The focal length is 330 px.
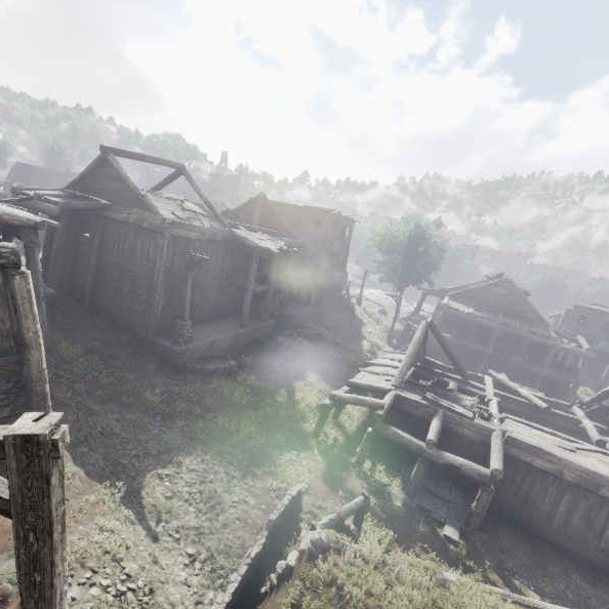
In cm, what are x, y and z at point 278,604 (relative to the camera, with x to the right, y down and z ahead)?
(-54, 617, 657)

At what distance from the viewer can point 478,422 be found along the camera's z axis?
13.9m

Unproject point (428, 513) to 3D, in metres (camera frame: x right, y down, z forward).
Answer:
(4.78, 8.10, 12.54)

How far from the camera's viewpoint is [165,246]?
16.4 m

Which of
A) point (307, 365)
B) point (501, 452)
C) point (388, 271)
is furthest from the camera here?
point (388, 271)

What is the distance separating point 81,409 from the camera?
1114 centimetres

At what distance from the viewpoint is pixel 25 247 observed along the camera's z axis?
37.4 feet

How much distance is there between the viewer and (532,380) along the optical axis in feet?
95.5

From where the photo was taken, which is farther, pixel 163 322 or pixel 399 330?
pixel 399 330

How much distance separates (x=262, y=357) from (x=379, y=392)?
7.94m

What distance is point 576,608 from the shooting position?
10215 millimetres

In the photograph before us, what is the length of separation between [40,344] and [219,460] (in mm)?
7274

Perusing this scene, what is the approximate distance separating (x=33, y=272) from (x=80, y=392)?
460cm

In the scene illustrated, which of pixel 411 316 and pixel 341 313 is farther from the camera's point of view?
pixel 341 313

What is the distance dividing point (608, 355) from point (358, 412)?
3112 centimetres

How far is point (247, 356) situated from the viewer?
20.1 m

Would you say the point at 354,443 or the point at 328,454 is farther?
the point at 354,443

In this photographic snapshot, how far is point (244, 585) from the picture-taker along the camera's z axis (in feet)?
26.3

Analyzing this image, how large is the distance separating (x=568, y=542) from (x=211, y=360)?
1720 cm

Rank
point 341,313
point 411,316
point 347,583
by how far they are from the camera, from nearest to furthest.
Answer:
point 347,583
point 411,316
point 341,313

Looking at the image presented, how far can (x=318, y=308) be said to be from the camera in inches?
1148

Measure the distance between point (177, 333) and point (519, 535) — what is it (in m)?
17.1

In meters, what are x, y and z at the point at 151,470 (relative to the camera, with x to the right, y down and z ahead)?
(-5.13, 5.54, 10.76)
